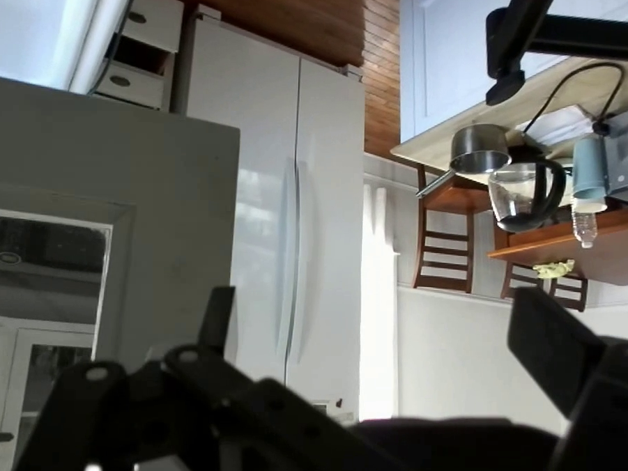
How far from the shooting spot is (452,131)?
49.45 inches

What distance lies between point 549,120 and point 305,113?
3.351 feet

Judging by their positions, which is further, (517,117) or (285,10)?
(285,10)

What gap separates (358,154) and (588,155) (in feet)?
3.536

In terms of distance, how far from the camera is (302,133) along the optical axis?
6.424 ft

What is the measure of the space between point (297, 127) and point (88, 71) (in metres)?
1.035

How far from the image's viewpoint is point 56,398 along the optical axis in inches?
3.79

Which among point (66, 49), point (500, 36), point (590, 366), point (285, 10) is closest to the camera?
point (590, 366)

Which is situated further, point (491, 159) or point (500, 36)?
point (491, 159)

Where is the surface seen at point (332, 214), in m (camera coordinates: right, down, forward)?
(0.071, -0.082, 1.987)

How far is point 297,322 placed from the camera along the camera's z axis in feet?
5.913

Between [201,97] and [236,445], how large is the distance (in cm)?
174.1

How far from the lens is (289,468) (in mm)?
79

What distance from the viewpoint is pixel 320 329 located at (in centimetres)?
185.8

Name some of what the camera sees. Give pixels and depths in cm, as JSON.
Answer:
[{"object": "kettle", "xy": [516, 198], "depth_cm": 133.5}, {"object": "white refrigerator", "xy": [262, 184], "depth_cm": 181.1}]

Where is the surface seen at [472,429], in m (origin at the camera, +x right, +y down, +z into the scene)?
(0.029, 0.036, 0.096)

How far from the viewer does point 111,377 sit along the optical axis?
0.102m

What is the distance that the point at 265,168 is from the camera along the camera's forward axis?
1.829 m
